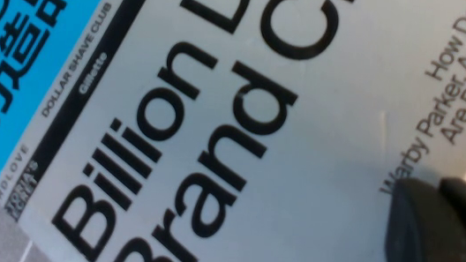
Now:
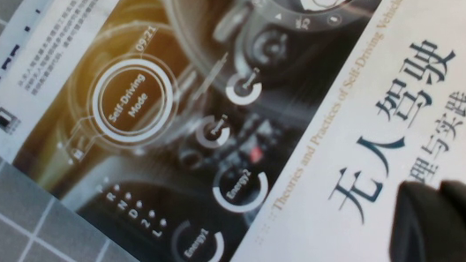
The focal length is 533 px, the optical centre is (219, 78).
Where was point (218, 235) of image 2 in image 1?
out of view
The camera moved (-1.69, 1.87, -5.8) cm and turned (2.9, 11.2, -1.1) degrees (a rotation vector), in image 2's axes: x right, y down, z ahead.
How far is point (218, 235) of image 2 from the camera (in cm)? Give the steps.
Match in image 1: out of view, so can't triangulate
Depth by eye ≈ 20.4 cm
